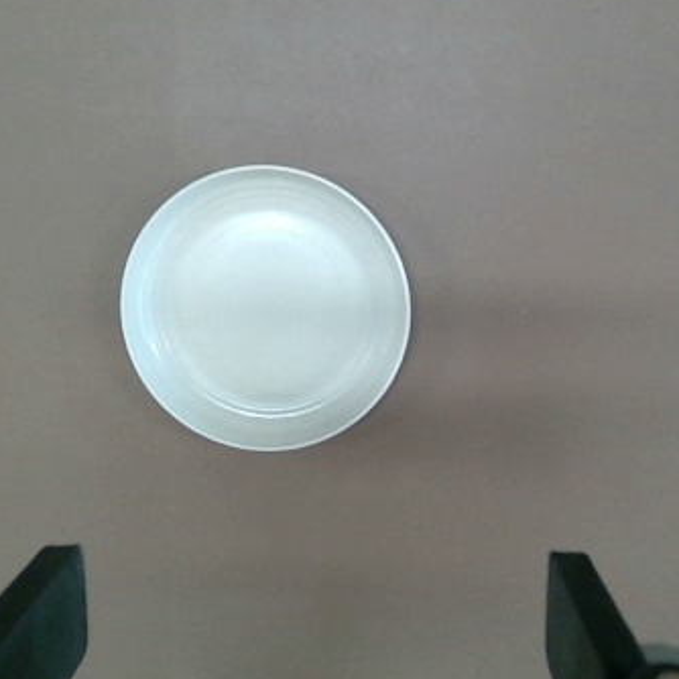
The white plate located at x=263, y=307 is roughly 8 inches across.
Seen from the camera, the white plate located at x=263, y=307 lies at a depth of 22 inches.
